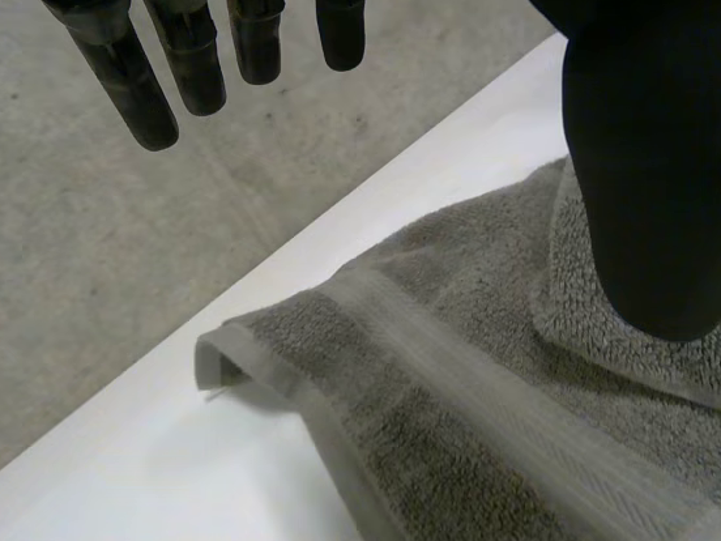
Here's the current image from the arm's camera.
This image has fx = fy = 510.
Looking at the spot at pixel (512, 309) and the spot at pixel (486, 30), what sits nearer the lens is the spot at pixel (512, 309).
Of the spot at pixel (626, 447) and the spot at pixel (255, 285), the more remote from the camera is the spot at pixel (255, 285).
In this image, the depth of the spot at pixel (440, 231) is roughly 358 mm.
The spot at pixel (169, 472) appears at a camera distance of 368 mm.
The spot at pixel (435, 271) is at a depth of 345 mm.
